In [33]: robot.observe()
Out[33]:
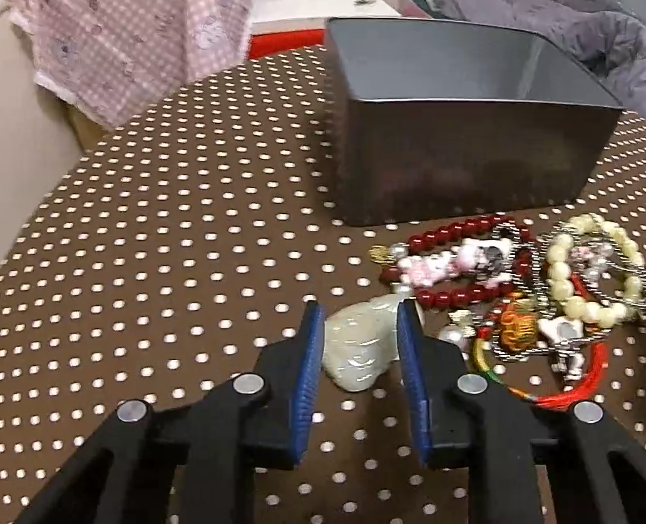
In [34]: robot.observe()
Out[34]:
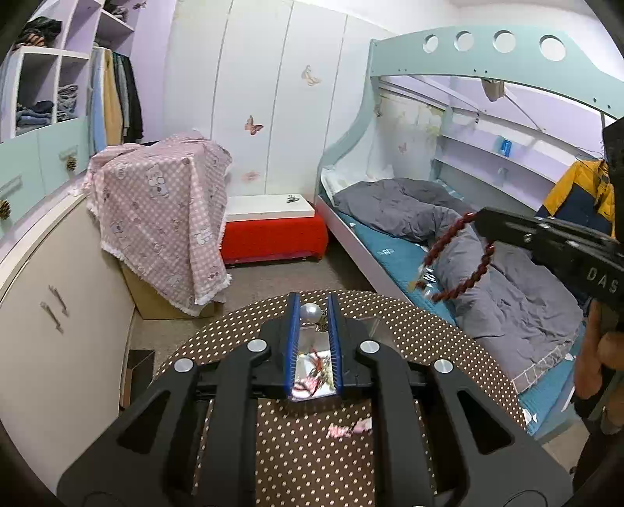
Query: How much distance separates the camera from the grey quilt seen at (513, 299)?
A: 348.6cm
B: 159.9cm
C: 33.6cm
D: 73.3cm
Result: D: 73.3cm
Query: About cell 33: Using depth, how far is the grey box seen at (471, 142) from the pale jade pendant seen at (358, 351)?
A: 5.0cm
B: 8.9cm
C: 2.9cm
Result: B: 8.9cm
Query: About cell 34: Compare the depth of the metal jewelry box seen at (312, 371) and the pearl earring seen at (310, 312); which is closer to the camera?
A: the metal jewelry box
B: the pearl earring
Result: B: the pearl earring
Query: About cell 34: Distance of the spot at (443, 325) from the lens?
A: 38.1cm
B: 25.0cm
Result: A: 38.1cm
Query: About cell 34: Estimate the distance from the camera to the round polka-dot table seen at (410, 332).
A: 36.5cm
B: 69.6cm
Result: A: 36.5cm
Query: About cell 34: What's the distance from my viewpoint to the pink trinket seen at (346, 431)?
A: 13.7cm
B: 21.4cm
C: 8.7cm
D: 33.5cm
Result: B: 21.4cm
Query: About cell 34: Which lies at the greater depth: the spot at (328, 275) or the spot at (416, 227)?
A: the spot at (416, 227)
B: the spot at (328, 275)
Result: B: the spot at (328, 275)
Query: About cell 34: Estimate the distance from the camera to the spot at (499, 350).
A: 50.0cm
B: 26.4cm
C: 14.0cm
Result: A: 50.0cm
